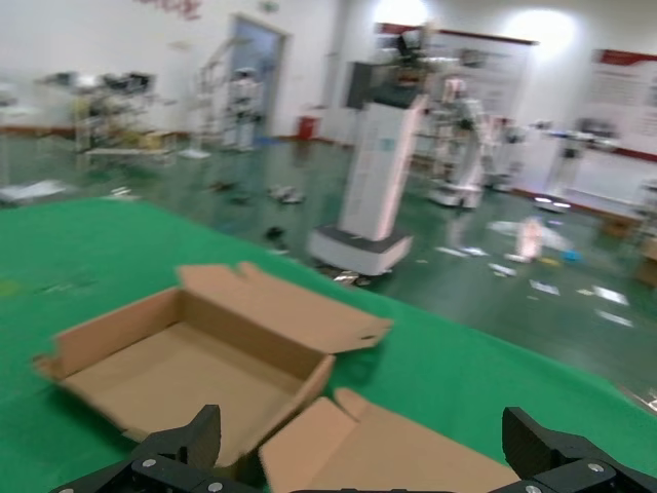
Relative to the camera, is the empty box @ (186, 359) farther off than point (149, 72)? No
